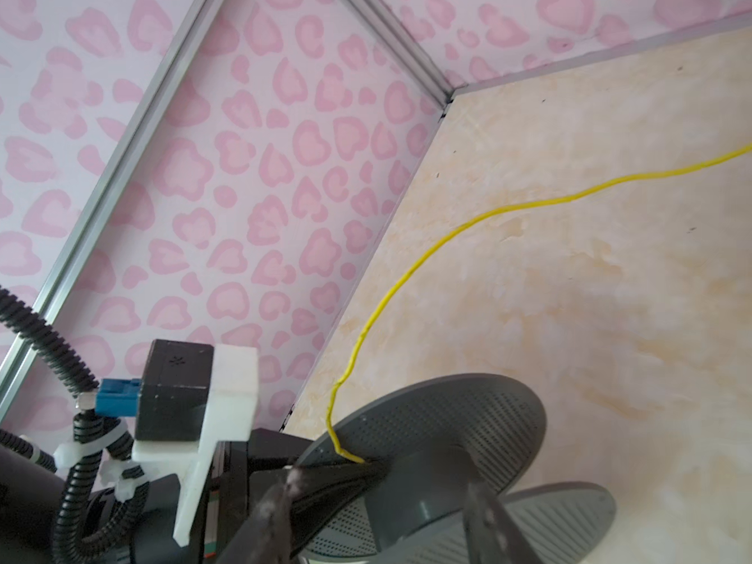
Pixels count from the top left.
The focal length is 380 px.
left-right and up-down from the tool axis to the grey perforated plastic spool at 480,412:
6.6 centimeters right / 7.5 centimeters down.
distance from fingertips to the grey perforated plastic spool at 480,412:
14.8 centimeters.
